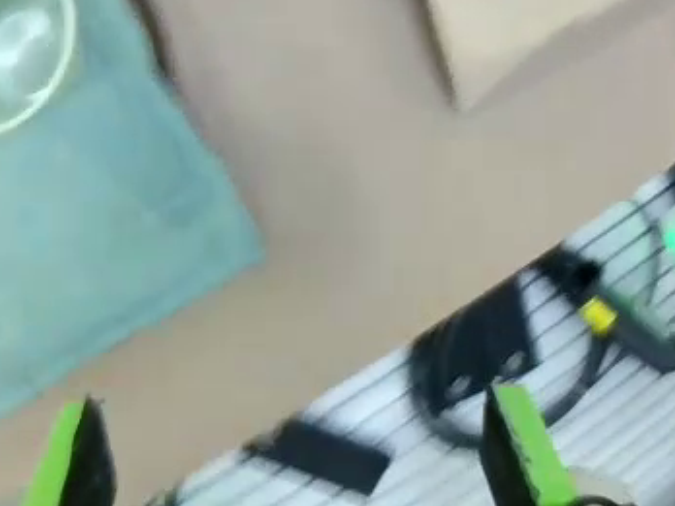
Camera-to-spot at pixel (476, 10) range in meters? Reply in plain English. Approximately 0.464 metres.
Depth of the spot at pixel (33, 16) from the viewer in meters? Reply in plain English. It's about 0.405 metres away.
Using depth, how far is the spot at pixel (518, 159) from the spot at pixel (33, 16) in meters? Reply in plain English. About 0.358 metres apart.
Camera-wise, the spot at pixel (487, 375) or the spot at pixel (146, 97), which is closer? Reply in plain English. Going with the spot at pixel (146, 97).
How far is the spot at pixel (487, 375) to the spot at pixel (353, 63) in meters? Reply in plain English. Roughly 0.372 metres in a straight line.
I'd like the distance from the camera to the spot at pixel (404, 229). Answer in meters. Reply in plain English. 0.505 metres from the camera.
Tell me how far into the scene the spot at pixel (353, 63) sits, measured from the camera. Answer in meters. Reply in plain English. It's about 0.469 metres away.
